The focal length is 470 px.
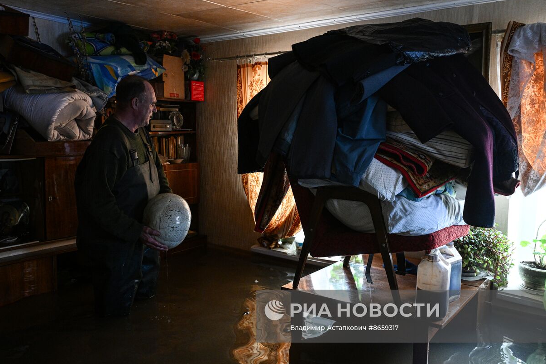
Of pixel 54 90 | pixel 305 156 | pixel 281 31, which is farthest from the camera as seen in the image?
pixel 281 31

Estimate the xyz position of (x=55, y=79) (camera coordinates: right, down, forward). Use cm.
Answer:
(-178, -84, 380)

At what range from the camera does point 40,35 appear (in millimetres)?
4288

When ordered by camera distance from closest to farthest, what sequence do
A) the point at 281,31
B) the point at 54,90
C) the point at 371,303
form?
the point at 371,303, the point at 54,90, the point at 281,31

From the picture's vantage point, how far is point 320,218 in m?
2.26

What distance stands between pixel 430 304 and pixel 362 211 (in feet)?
2.18

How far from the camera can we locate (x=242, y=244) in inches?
215

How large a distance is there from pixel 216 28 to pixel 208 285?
2.66 meters

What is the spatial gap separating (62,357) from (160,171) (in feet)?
4.94

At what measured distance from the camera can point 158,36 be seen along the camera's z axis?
4.96 meters

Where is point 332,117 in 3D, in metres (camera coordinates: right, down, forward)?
(0.24, -0.25, 1.86)

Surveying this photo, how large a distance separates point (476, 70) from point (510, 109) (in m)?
1.81

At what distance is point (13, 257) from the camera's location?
3.61 m

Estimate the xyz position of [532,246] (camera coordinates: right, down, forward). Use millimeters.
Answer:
(2108, 523, 3921)

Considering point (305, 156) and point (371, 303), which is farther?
point (371, 303)

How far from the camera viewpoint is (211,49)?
17.9 ft

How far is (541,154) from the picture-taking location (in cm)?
355

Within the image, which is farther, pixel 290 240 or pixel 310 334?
pixel 290 240

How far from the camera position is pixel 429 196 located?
211 centimetres

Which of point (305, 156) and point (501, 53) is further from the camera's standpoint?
point (501, 53)

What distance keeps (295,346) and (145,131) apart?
1.91 meters

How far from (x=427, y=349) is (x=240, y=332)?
1.23 meters

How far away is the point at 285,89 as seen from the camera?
201 centimetres
